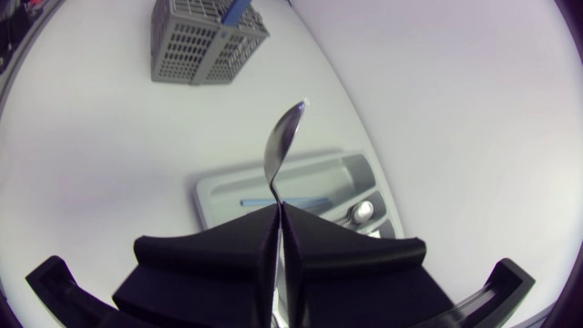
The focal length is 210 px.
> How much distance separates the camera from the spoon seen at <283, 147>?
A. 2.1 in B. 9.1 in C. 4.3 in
C
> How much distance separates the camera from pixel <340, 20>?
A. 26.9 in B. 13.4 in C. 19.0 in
A
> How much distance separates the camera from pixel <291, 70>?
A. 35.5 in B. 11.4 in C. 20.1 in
C
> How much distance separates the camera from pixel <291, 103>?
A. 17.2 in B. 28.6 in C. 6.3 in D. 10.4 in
A
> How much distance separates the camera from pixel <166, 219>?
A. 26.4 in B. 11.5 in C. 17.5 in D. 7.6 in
D
